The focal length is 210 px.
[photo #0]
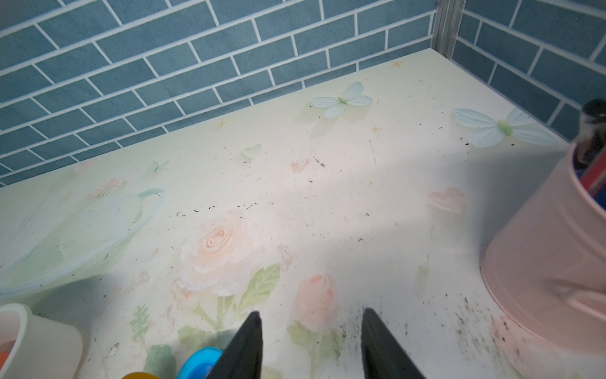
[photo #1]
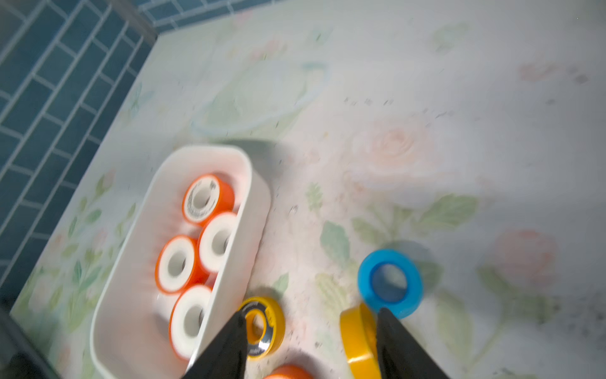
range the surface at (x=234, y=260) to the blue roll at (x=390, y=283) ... 6.2 inches
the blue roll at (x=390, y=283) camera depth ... 8.3 inches
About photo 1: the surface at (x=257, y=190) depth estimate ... 9.7 inches
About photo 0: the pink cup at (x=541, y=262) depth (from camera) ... 5.1 inches
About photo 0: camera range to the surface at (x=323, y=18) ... 16.1 inches
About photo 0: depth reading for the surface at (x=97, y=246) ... 13.0 inches
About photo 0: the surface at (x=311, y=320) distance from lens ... 8.0 inches
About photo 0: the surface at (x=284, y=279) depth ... 9.2 inches
